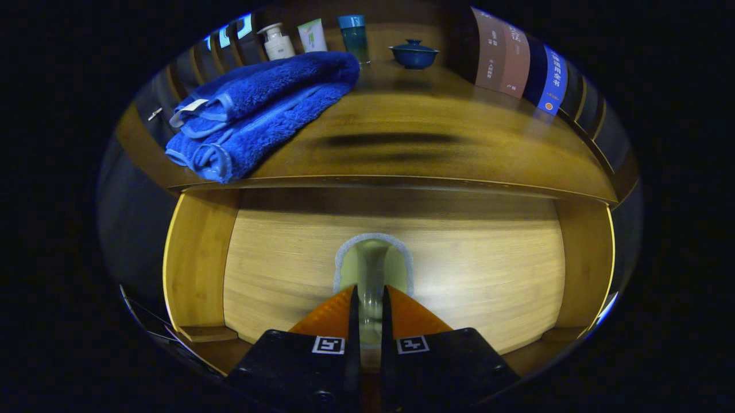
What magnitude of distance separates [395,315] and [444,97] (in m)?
0.201

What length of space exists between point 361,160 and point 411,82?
5.72 inches

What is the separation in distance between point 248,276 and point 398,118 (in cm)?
26.5

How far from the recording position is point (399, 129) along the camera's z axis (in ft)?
0.355

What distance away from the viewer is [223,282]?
193 mm

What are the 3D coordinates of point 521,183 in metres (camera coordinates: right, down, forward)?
(0.087, -0.021, 0.082)

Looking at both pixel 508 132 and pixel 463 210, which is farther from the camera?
pixel 463 210

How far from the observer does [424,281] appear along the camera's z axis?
0.179 m

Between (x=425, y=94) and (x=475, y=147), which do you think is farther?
(x=425, y=94)

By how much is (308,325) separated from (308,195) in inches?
7.46

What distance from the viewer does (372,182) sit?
0.096 metres

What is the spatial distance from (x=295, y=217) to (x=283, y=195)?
0.045 m

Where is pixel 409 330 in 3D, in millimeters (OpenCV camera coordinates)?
(19, 66, 75)

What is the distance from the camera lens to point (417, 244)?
0.643ft

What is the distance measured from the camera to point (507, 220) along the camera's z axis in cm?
19.3

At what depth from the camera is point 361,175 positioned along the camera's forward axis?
93 mm

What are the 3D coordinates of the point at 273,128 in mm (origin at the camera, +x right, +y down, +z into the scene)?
(-64, -64, 98)

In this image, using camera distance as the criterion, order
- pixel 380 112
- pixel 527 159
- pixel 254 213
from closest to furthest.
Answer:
pixel 527 159 < pixel 380 112 < pixel 254 213

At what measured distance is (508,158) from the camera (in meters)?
0.091

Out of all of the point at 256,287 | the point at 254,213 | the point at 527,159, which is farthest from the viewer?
the point at 254,213

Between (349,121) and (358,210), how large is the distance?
0.407ft

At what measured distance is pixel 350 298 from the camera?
117mm

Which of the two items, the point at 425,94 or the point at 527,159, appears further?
the point at 425,94
